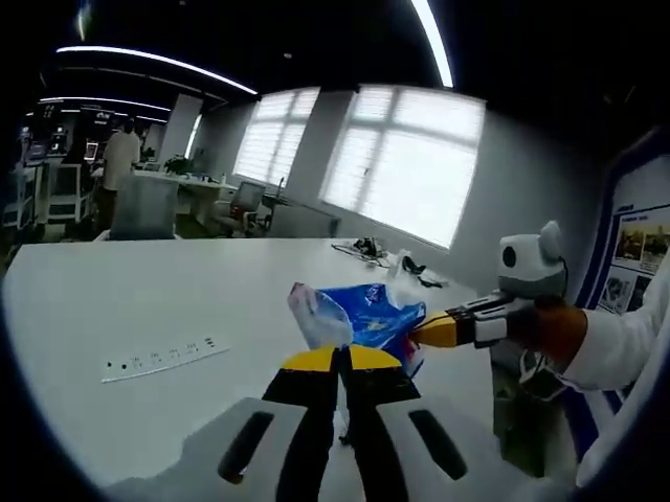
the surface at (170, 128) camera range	3345 millimeters
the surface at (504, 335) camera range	155 millimeters
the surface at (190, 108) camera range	3547 millimeters
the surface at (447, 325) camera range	179 millimeters
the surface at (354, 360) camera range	96 millimeters
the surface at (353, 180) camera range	2590 millimeters
